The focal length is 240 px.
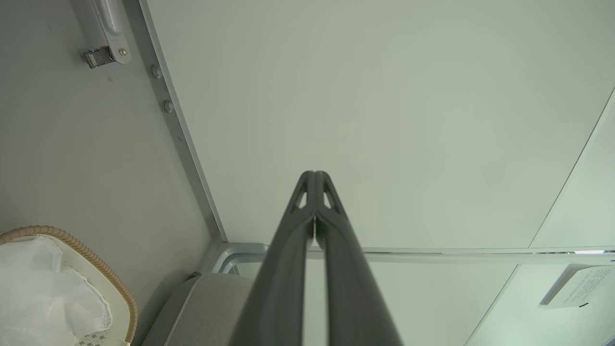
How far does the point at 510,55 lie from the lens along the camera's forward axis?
459 mm

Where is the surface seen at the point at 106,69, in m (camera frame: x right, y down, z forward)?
(-0.383, -0.184, 0.434)

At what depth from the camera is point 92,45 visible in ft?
1.320

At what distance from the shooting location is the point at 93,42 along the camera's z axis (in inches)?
15.89

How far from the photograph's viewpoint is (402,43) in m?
0.499

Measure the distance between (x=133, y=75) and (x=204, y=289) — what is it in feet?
1.670

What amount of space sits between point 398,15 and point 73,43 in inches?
23.35

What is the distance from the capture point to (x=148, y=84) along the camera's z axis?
0.542m

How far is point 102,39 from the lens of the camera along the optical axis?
42.0 centimetres

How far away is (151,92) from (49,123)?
0.771ft

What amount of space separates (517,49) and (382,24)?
271mm

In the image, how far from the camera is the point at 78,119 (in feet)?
1.285

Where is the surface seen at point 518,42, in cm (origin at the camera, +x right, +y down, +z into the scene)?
(41.4, -24.3, 44.4)

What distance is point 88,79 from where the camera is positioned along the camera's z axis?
0.402m

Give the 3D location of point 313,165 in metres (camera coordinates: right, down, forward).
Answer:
(0.017, -0.002, 0.687)

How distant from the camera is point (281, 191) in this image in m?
0.761

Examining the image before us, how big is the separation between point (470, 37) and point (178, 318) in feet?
2.785
